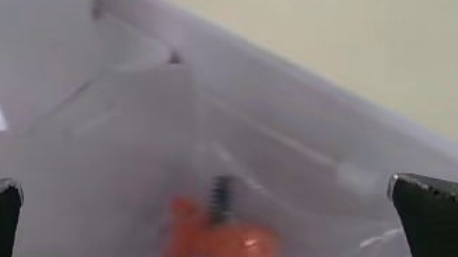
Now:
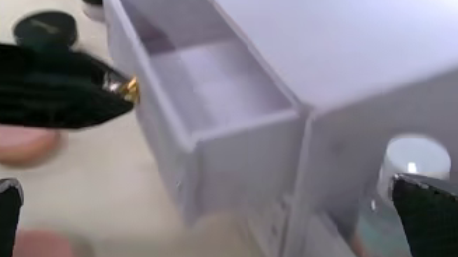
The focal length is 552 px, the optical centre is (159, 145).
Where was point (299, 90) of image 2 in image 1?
out of view
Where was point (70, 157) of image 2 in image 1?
out of view
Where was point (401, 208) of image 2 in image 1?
on the gripper
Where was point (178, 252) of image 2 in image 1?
out of view
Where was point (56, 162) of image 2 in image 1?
out of view
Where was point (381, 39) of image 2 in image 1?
out of view
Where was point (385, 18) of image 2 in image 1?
out of view
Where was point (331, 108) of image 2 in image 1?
out of view
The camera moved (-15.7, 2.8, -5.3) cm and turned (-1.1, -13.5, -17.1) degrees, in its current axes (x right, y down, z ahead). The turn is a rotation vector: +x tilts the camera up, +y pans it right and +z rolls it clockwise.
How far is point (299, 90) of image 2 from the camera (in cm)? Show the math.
Match in image 1: out of view, so can't triangulate
Depth by eye: about 21.5 cm
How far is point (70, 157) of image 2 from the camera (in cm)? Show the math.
Match in image 1: out of view, so can't triangulate
Depth by eye: about 36.8 cm
